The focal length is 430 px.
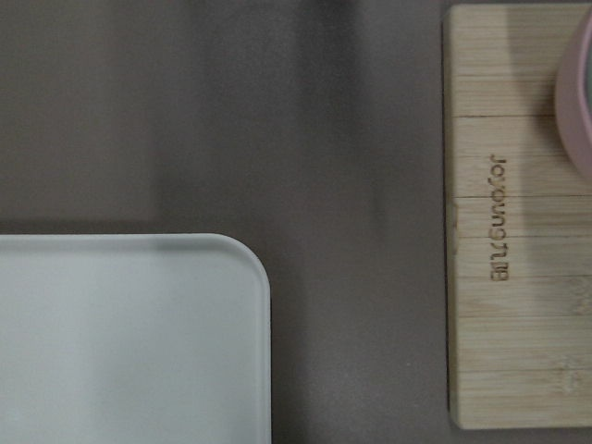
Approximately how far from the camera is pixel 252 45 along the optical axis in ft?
0.828

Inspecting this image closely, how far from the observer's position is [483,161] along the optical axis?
23.7 cm

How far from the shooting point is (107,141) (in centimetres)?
25.4

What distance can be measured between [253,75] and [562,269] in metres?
0.208

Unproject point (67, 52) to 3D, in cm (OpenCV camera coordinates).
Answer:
(-13.7, -10.0, 25.4)

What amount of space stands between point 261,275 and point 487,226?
5.14 inches

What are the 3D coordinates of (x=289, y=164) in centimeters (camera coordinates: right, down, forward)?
(-0.5, -3.3, 25.4)

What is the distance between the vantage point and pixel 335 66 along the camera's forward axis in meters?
0.252

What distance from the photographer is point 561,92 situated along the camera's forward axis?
199 mm

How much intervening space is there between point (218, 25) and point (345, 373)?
220mm

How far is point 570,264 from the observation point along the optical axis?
23.7 cm

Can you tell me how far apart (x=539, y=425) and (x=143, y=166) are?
10.71 inches

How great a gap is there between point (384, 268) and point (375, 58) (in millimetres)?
124

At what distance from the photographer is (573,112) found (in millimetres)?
190

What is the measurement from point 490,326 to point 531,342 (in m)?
0.025

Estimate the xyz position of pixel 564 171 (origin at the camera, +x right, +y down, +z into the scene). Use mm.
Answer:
(148, -27, 236)

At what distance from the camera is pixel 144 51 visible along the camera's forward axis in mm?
253

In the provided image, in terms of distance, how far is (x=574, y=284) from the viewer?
238 millimetres
